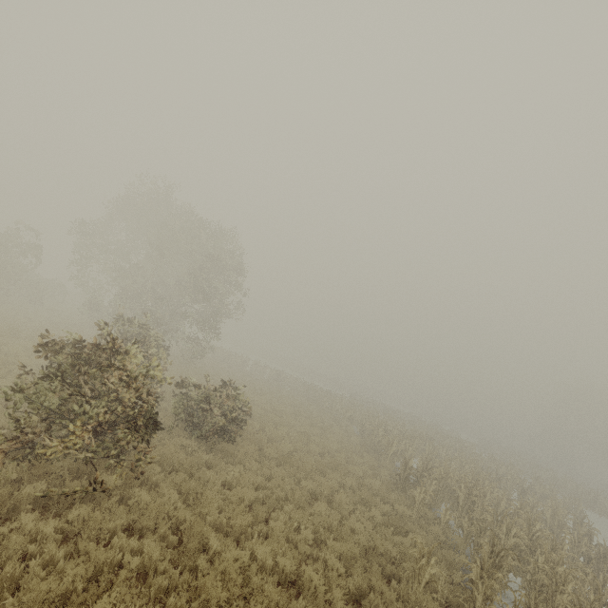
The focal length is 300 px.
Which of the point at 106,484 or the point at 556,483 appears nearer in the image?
the point at 106,484

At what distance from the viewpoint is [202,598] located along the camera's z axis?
4.96 meters

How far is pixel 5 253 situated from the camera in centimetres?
2394

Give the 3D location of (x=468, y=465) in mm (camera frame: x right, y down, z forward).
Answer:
(10352, 10114, 19094)

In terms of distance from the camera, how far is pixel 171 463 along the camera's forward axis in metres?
9.08

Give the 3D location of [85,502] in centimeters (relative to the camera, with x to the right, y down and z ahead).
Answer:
(-481, 437, 671)

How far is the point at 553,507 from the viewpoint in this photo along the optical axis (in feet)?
50.5

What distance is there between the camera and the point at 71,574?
4668mm

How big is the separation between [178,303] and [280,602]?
24036mm

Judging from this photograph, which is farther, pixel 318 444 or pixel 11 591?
pixel 318 444

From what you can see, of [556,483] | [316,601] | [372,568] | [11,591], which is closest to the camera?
[11,591]

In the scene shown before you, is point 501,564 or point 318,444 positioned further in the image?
point 318,444

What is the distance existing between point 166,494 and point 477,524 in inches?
415

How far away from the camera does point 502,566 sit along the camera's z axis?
857 centimetres

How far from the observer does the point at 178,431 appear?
36.0ft

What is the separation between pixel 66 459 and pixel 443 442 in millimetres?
31199

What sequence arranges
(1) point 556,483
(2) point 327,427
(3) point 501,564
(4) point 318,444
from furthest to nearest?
(1) point 556,483 → (2) point 327,427 → (4) point 318,444 → (3) point 501,564

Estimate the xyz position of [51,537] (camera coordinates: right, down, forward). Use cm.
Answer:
(-447, 413, 539)

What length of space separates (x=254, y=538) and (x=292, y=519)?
1.08 metres

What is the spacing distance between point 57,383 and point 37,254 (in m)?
25.4

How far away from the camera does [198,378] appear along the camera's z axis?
69.2 feet

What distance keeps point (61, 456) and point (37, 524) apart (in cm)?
255
